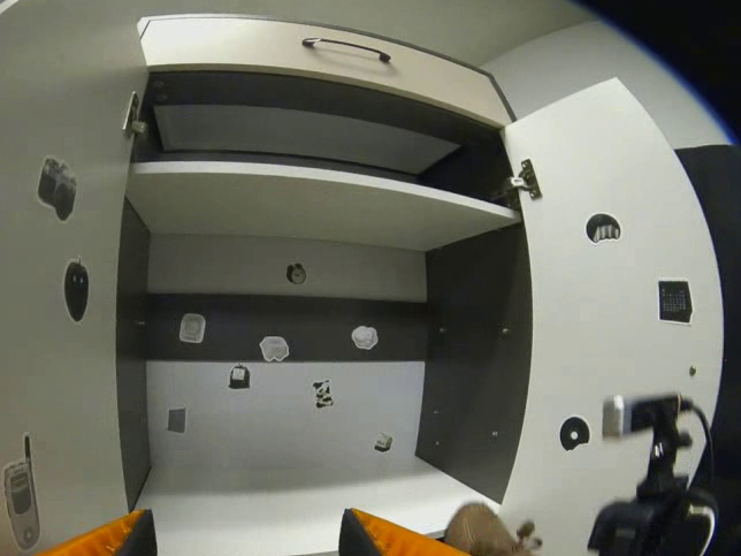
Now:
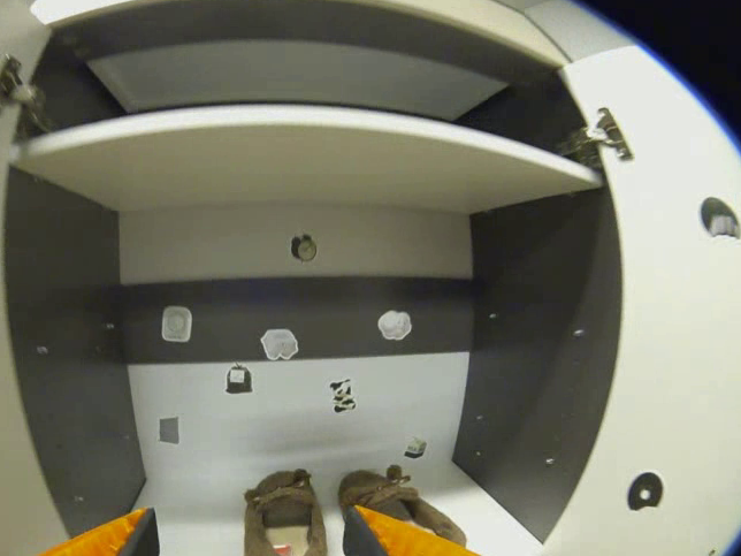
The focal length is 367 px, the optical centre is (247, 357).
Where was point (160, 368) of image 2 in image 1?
[174, 365]
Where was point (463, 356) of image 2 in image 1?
[419, 364]
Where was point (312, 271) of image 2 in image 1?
[302, 291]
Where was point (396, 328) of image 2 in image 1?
[366, 340]
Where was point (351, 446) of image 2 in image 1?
[330, 437]
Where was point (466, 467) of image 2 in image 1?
[427, 457]
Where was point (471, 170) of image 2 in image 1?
[427, 216]
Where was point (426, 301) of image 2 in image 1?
[390, 318]
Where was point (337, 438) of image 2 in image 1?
[318, 430]
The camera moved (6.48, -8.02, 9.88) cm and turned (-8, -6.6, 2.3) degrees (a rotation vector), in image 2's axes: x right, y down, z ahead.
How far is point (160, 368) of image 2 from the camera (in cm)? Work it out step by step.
Match in image 1: (174, 365)
Lens distortion: small
Corrected for the turn = (174, 365) rotated by (8, 6.6, -2.3) degrees = (216, 316)
Shift in x = 216 − 160 = 56 px
Pixels from centre = 216 − 247 = -31 px
Depth = (focal length × move right − pixels from centre × move ahead) ÷ shift = (367 × 6.48 − (-31) × 9.88) ÷ 56 = (2378.16 − (-306.28)) ÷ 56 = 2684.44 ÷ 56 = 47.9 cm
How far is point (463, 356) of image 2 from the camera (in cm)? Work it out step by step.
Match in image 1: (419, 364)
Lens distortion: too large to triangulate
Depth by eye ≈ 46.8 cm
